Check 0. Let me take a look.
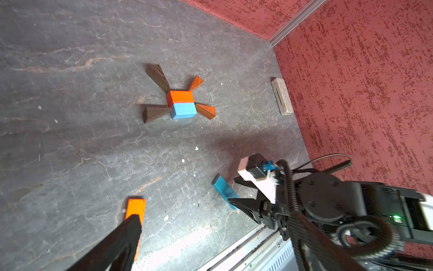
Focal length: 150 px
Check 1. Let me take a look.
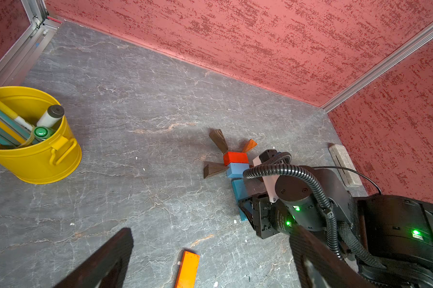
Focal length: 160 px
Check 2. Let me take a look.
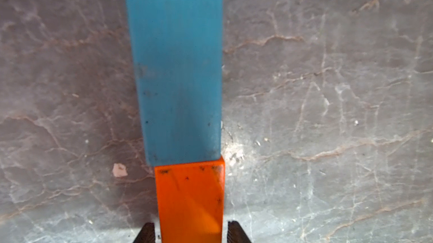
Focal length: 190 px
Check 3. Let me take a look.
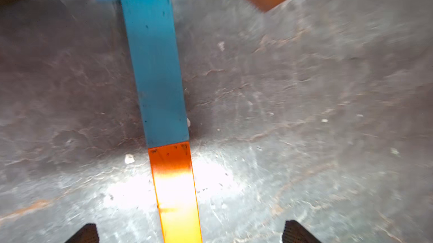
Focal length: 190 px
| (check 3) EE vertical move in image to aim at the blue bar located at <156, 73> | up |
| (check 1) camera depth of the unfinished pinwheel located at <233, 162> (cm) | 41.8 |
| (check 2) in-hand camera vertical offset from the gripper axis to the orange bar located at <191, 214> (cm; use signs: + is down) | -1.8 |
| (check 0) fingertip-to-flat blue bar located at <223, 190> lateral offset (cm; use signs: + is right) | 2.2 |
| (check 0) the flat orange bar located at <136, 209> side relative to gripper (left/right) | left |
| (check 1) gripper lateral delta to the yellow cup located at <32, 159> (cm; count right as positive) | -23.3 |
